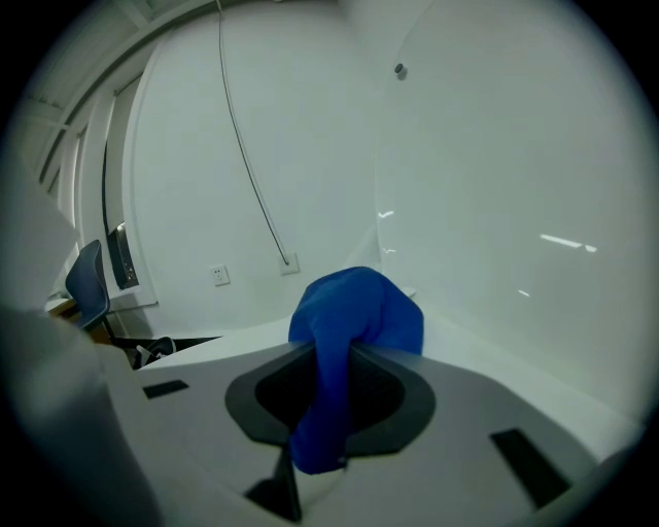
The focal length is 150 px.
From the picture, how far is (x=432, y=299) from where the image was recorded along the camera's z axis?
13.4cm

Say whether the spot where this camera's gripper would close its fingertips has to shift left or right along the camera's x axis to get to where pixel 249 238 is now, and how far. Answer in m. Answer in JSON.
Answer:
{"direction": "left", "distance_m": 0.358}

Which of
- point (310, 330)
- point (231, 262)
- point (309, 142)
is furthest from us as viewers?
point (231, 262)

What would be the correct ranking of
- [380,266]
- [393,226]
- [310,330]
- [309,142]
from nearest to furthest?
[310,330] → [393,226] → [380,266] → [309,142]

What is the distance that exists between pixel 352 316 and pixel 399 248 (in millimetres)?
105

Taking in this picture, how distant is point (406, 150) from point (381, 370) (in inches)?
8.20

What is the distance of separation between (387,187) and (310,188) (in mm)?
525

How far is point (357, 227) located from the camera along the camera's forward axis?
687 millimetres

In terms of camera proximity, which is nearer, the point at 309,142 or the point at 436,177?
the point at 436,177

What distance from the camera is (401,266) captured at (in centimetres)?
16.7

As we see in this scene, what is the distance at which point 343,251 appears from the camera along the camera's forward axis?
2.314 ft

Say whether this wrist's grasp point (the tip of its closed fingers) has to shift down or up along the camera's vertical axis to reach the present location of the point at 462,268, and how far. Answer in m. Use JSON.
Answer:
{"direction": "up", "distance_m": 0.050}

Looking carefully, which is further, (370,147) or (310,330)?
(370,147)

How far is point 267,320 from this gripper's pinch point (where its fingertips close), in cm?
74.2

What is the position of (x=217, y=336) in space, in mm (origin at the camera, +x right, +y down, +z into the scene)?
(-643, 402, 710)

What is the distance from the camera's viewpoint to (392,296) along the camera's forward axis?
4.79 inches

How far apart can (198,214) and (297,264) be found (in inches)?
20.86

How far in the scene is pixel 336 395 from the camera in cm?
8.9

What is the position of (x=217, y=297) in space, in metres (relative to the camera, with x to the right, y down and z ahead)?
(-0.576, 0.169, 0.668)

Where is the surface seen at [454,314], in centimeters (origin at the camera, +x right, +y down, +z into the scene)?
(10.7, 4.4, 11.2)

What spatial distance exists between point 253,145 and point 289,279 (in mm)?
626

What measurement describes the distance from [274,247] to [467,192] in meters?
0.670

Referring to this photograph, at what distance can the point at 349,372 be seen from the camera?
93 mm

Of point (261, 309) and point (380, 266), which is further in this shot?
point (261, 309)

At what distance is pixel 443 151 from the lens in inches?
4.36

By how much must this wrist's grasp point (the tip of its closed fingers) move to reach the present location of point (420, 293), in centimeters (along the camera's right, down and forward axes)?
(9.8, -2.3, 4.0)

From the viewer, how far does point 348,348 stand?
95 millimetres
